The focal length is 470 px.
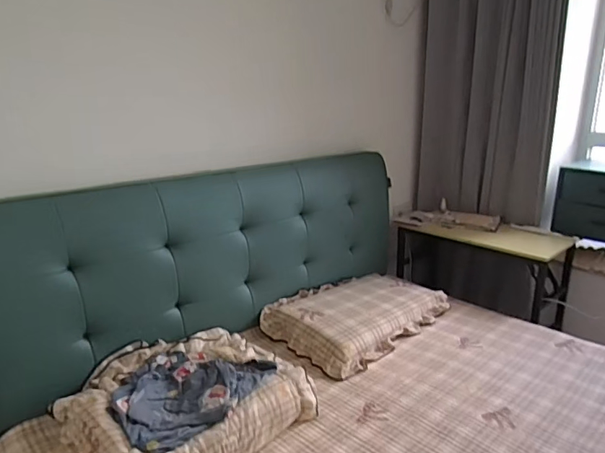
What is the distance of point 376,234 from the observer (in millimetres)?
2248

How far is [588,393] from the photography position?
142.7 centimetres

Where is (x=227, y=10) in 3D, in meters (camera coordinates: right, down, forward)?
(-0.346, -1.012, 2.254)

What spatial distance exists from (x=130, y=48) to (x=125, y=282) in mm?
1277

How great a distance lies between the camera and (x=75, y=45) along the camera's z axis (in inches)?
83.16

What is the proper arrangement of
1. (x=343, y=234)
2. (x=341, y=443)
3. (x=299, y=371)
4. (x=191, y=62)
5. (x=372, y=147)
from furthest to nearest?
(x=372, y=147) → (x=191, y=62) → (x=343, y=234) → (x=299, y=371) → (x=341, y=443)

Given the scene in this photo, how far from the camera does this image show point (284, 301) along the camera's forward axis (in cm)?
187.2

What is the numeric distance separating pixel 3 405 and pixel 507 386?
58.03 inches

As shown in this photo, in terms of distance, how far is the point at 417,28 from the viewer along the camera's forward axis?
237.8 centimetres

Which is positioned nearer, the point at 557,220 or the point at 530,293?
the point at 530,293

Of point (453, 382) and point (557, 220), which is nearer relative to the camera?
point (453, 382)

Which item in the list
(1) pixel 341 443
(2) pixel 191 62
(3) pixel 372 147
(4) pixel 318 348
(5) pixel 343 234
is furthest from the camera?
(3) pixel 372 147

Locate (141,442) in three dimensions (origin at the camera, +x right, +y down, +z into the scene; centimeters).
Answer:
(-39.3, 53.1, 115.7)

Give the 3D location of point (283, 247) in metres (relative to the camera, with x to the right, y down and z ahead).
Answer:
(-0.073, 0.087, 1.874)

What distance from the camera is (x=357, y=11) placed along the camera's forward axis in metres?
2.229

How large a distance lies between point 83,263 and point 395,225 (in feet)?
4.868

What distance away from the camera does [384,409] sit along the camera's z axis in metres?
1.383

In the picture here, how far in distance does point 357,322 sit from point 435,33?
156.5 centimetres

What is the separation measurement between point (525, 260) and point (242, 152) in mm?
1572

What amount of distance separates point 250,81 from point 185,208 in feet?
3.769

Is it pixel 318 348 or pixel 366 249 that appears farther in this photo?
pixel 366 249

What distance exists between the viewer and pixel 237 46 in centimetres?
238.4

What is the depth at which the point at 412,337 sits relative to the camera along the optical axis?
1.770 m
